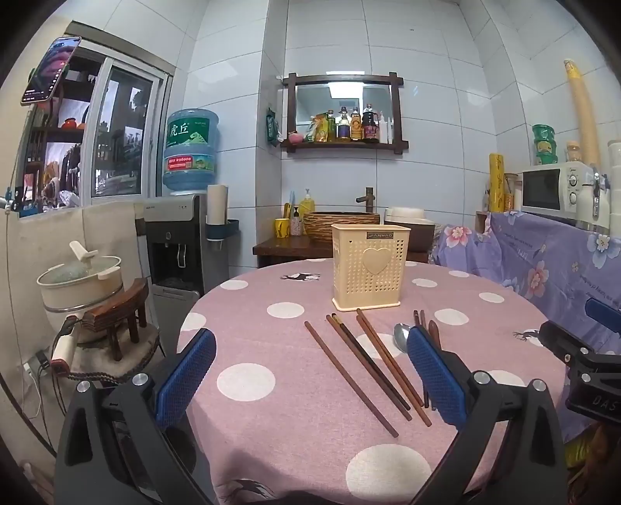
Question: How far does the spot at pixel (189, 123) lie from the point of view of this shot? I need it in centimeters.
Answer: 80.8 cm

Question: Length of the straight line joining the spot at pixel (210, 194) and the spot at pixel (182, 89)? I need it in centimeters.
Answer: 81.6 cm

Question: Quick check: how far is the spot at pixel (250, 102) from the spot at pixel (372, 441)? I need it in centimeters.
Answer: 129.3 cm

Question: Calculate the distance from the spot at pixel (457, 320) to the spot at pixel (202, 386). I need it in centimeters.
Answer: 42.2 cm

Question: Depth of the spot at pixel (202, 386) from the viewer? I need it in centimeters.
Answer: 22.6 cm

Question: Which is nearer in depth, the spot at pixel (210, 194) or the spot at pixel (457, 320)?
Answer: the spot at pixel (457, 320)

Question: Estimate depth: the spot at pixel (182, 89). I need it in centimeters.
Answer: 97.5 cm

